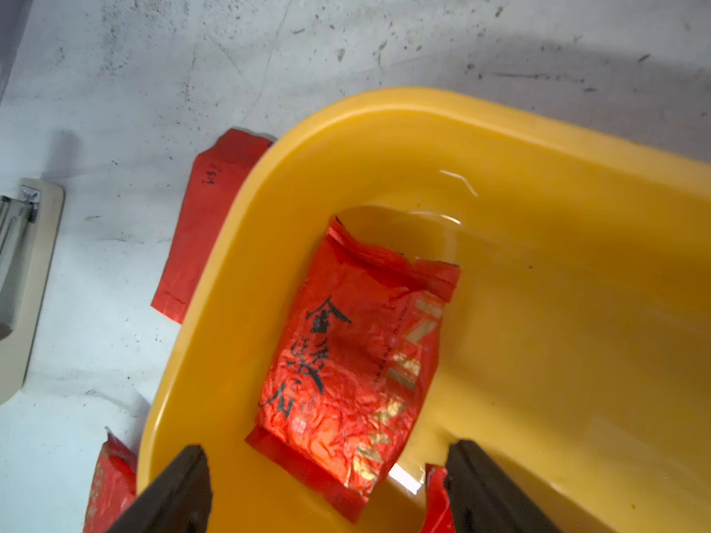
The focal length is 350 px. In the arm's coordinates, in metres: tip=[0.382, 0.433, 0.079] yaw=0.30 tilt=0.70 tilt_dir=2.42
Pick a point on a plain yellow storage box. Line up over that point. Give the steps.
Plain yellow storage box: at (633, 370)
Spot straight below the gripper: (368, 422)
Error right in the picture ≈ 0.084 m
Error up in the picture ≈ 0.021 m
Picture right, in the arm's axes = (cos(yaw), sin(yaw)) = (cos(0.30), sin(0.30)) = (0.955, 0.296)
Picture up, in the arm's axes = (-sin(yaw), cos(yaw)) = (-0.296, 0.955)
Move = error right · picture right + error up · picture up = 0.084 · (0.955, 0.296) + 0.021 · (-0.296, 0.955) = (0.074, 0.045) m
Goal = tip + move = (0.382, 0.433) + (0.074, 0.045) = (0.456, 0.478) m
Length of the move = √(0.074² + 0.045²) = 0.087 m
Lined up to begin with (within 0.02 m)? 0.087 ≥ 0.02, so no
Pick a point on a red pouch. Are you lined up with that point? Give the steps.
Red pouch: at (354, 366)
Spot straight below the gripper: (368, 422)
Error right in the picture ≈ -0.005 m
Error up in the picture ≈ 0.019 m
Picture right, in the arm's axes = (cos(yaw), sin(yaw)) = (cos(0.30), sin(0.30)) = (0.955, 0.296)
Picture up, in the arm's axes = (-sin(yaw), cos(yaw)) = (-0.296, 0.955)
Move = error right · picture right + error up · picture up = -0.005 · (0.955, 0.296) + 0.019 · (-0.296, 0.955) = (-0.010, 0.017) m
Goal = tip + move = (0.382, 0.433) + (-0.010, 0.017) = (0.372, 0.450) m
Length of the move = √((-0.010)² + 0.017²) = 0.01972 m
Lined up (within 0.02 m)? 0.01972 < 0.02, so yes
